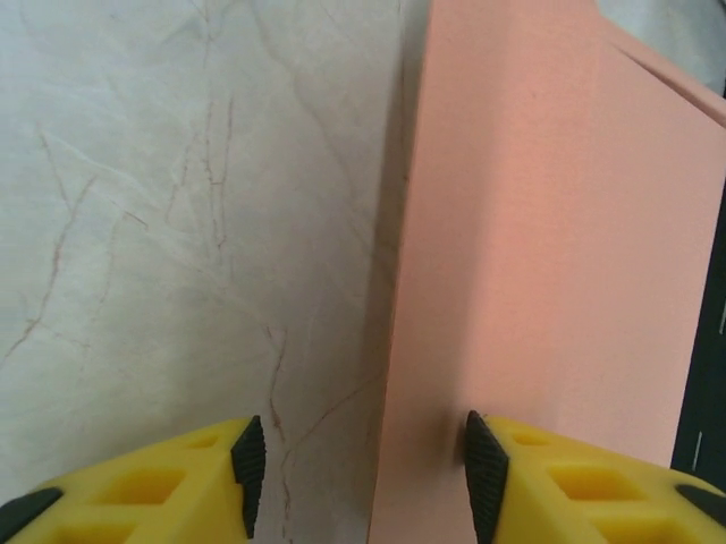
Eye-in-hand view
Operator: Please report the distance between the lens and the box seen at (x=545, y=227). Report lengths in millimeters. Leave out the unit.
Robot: 94
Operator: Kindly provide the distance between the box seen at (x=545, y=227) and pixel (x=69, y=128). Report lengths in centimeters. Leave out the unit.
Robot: 9
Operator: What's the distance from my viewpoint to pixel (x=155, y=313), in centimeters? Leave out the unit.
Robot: 9
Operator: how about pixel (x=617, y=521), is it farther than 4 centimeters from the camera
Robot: yep
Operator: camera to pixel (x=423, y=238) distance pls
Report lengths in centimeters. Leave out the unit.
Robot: 8
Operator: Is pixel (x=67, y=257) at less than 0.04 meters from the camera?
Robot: nope
